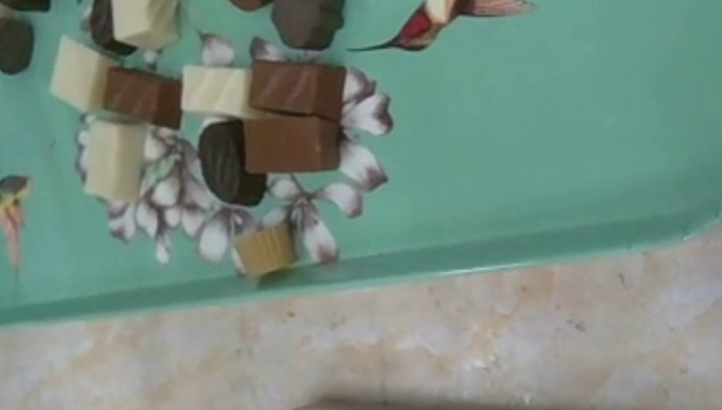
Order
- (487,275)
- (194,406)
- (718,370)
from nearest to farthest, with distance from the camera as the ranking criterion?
(718,370) → (487,275) → (194,406)

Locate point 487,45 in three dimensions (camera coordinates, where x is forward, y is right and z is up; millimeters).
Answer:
(327, 45, 55)

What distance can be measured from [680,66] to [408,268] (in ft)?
0.39

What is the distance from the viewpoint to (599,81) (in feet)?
0.99

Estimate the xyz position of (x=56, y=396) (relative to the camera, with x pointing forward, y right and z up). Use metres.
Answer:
(0.473, -0.152, -0.097)

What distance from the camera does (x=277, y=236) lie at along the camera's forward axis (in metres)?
0.37

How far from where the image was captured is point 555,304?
0.31m

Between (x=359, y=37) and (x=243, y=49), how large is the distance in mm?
58

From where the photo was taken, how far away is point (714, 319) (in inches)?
11.03

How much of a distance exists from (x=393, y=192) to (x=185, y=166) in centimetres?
10.8

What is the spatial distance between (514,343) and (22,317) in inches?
10.55

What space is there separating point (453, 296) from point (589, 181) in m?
0.07

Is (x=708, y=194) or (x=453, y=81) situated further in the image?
(x=453, y=81)

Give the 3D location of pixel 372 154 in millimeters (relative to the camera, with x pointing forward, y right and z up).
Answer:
(354, 5, 19)

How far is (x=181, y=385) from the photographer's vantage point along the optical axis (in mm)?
421

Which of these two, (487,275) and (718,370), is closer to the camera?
(718,370)

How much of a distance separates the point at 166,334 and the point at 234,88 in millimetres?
123

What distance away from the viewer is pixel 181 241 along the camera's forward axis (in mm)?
415

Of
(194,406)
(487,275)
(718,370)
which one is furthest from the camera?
(194,406)

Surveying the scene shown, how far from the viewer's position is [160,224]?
16.64 inches

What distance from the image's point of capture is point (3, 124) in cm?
48.9

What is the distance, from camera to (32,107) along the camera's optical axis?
47.5 cm

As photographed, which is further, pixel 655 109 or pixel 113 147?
pixel 113 147
